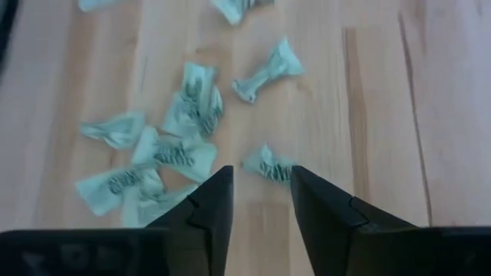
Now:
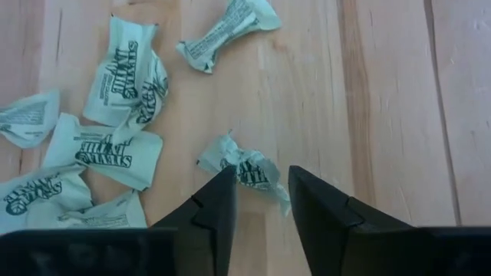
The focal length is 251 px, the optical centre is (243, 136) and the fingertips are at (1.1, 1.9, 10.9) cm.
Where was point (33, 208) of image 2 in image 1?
[125, 190]
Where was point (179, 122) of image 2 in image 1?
[230, 136]
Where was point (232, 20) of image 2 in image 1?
[271, 67]
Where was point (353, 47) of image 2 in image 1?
[355, 88]
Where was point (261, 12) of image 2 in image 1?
[291, 63]
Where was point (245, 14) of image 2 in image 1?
[279, 63]
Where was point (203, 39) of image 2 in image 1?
[250, 79]
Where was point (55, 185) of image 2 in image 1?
[139, 176]
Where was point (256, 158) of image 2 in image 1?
[284, 163]
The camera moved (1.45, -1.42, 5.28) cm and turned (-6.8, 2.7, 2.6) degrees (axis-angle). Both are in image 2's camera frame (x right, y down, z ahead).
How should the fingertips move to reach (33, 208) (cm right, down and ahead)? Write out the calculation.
Match in image 1: (125, 190)
Lens distortion: small
With the camera's turn undone = (125, 190) rotated by (6.8, -2.7, -2.6) degrees = (115, 166)
Shift in x = 115 - 33 = 82 px
Pixels from centre = 115 - 243 = -128 px
Depth = (focal length * move right - pixels from centre * move ahead) / shift = (251 * 1.45 - (-128) * 5.28) / 82 = (363.95 - (-675.84)) / 82 = 1039.79 / 82 = 12.7 cm
Right of the camera ~ -10.8 cm
Down from the camera ~ 3.7 cm
From the fingertips = (right, down, depth) - fingertips = (-10.8, 3.7, 12.7) - (1.1, 1.9, 10.9) = (-11.9, 1.8, 1.8) cm
If I closed now, would that point be between the fingertips? no
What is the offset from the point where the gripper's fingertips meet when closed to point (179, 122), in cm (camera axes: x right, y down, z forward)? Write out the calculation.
Match in image 1: (230, 136)
Lens distortion: small
With the camera's turn undone = (230, 136) rotated by (6.8, -2.7, -2.6) degrees = (217, 107)
Shift in x = 217 - 179 = 38 px
Pixels from centre = 217 - 243 = -26 px
Depth = (focal length * move right - pixels from centre * move ahead) / shift = (251 * 1.45 - (-26) * 5.28) / 38 = (363.95 - (-137.28)) / 38 = 501.23 / 38 = 13.2 cm
Right of the camera = (x - centre x) * depth / focal length = (179 - 243) * 13.2 / 251 = -3.4 cm
Down from the camera = (y - centre y) * depth / focal length = (122 - 136) * 13.2 / 251 = -0.7 cm
From the fingertips = (right, down, depth) - fingertips = (-3.4, -0.7, 13.2) - (1.1, 1.9, 10.9) = (-4.5, -2.6, 2.3) cm
If I closed now, would that point be between the fingertips? no
